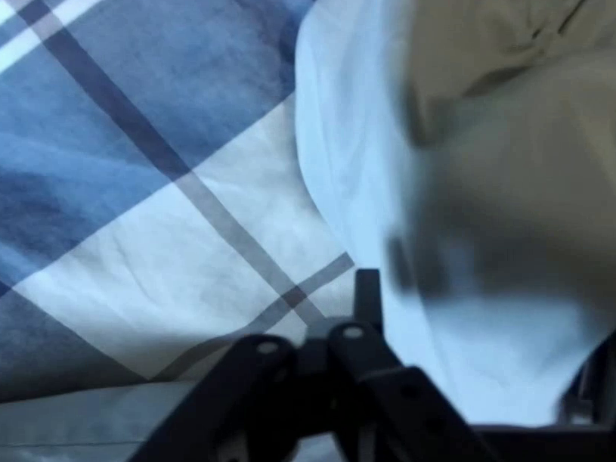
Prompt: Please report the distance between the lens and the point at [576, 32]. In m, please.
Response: Approximately 0.195 m

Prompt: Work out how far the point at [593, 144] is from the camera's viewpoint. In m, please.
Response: Approximately 0.136 m

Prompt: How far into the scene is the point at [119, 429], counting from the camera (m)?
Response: Approximately 0.236 m

